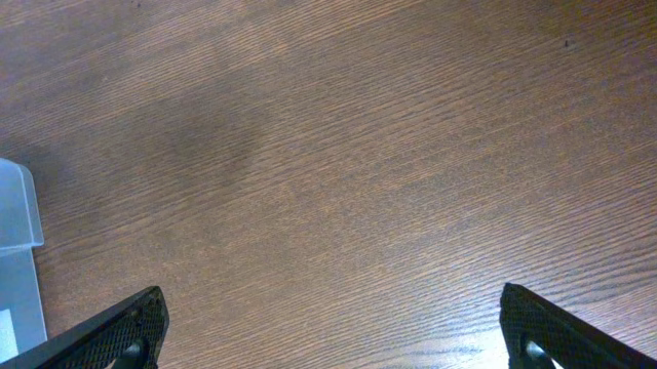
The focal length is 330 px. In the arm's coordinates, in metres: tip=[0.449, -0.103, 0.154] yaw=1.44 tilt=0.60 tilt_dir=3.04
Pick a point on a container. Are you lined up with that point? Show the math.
Container: pixel (15, 255)
Going straight down, the gripper lands at: (330, 265)
Error right in the image ~ -0.246 m
Error up in the image ~ 0.005 m
Image right, in the arm's axes = (cos(yaw), sin(yaw)) = (cos(1.44), sin(1.44)) = (0.130, 0.991)
Image up, in the arm's axes = (-sin(yaw), cos(yaw)) = (-0.991, 0.130)
Move = error right * image right + error up * image up = -0.246 * (0.130, 0.991) + 0.005 * (-0.991, 0.130) = (-0.037, -0.243) m
Target = tip + move = (0.449, -0.103) + (-0.037, -0.243) = (0.412, -0.346) m
Length of the move = sqrt((-0.037)**2 + (-0.243)**2) = 0.246 m
Lined up (within 0.02 m)? 0.246 >= 0.02, so no
